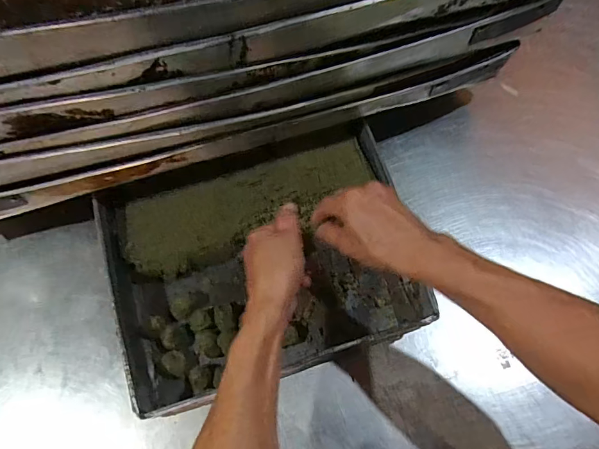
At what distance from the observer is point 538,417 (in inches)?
18.67

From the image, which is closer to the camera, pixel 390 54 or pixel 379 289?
pixel 390 54

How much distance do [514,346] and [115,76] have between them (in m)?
0.416

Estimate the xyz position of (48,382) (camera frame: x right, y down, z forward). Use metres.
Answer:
(-0.307, 0.193, 0.506)

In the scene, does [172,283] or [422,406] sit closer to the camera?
[422,406]

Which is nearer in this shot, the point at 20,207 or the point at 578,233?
the point at 20,207

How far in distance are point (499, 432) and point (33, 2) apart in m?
0.684

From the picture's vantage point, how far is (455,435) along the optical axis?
472 mm

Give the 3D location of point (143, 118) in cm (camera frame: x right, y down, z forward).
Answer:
(-16.5, -11.2, 43.8)

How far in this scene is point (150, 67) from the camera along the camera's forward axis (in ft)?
1.270

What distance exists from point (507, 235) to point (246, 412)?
0.424 metres

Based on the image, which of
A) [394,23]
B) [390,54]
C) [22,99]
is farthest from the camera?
[390,54]

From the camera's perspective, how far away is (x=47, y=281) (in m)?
0.562

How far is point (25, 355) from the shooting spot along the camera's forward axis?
1.707 feet

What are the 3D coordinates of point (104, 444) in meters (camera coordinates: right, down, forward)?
(-0.226, 0.255, 0.480)

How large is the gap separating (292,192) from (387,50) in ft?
0.697

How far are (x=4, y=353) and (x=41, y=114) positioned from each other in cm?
32.5

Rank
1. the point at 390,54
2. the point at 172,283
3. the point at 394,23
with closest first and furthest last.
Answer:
the point at 394,23, the point at 390,54, the point at 172,283

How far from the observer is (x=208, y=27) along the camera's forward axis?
383 mm

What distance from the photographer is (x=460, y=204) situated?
60.2 centimetres

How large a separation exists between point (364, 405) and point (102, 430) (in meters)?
0.308

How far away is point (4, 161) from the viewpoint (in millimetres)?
428

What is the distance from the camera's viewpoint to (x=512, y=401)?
48.0cm
